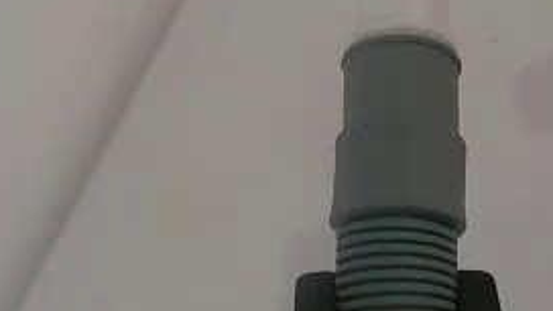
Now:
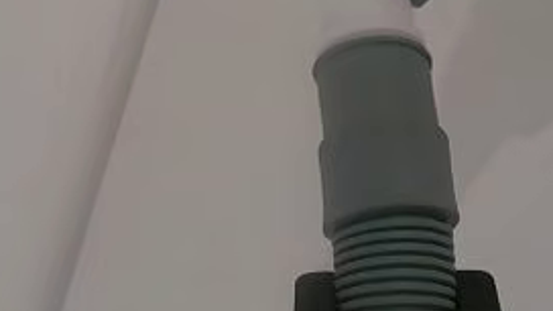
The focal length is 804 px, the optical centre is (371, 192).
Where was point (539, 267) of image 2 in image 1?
out of view
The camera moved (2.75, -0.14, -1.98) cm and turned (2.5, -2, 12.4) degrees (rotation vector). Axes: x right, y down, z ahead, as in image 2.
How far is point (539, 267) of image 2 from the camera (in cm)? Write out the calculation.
Same point in image 1: out of view, so can't triangulate
Estimated depth: about 24.7 cm
